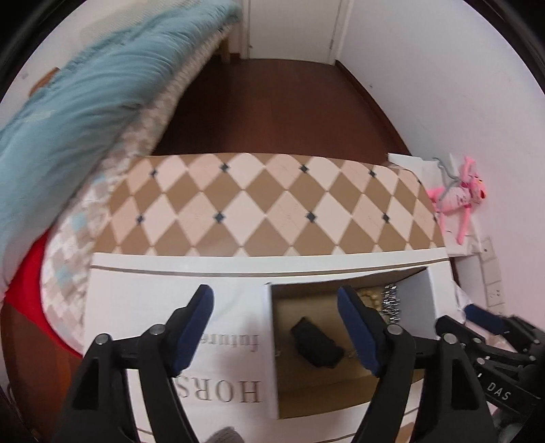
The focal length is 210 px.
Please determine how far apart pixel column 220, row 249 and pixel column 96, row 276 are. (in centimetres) About 19.6 cm.
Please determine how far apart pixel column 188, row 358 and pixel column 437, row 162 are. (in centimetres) About 103.4 cm.
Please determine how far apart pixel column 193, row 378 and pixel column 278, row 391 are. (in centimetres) About 9.6 cm.
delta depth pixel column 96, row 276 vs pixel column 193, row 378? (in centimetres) Estimated 3.3 cm.
